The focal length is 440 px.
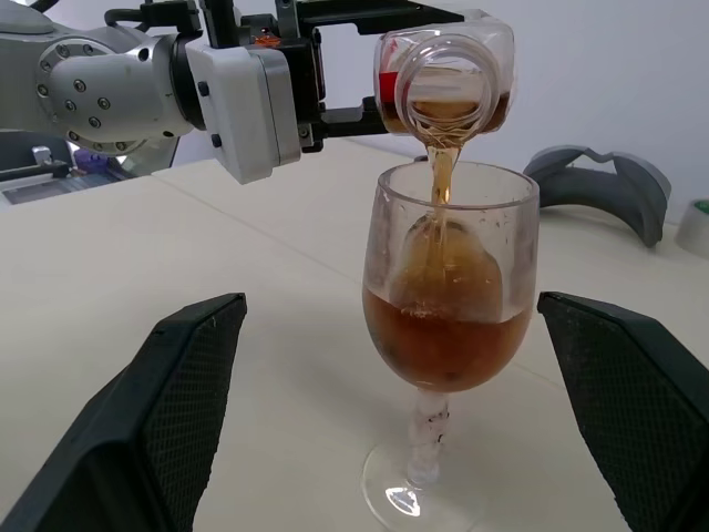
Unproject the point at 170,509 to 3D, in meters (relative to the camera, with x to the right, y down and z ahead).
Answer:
(-0.025, 0.036, 0.063)

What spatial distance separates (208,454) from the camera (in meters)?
0.08

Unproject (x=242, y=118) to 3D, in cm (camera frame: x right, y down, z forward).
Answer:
(-3.9, -5.5, 16.9)

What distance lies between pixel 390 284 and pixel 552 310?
7.2 cm

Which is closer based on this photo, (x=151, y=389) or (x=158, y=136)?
(x=151, y=389)

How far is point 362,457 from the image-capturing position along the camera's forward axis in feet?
0.85

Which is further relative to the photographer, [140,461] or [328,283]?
[328,283]

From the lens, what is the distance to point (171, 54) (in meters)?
0.21

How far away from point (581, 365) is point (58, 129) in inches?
9.85

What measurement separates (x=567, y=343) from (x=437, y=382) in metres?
0.09

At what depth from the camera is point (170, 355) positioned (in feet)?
0.22

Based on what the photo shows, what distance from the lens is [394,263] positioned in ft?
0.53

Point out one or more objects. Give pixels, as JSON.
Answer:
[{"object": "clear stemmed wine glass", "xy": [449, 321]}]

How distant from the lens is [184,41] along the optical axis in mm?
209

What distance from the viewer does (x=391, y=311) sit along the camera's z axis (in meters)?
0.17

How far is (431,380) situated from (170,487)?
4.83 inches

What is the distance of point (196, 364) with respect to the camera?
0.240ft

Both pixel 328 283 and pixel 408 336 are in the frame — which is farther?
pixel 328 283
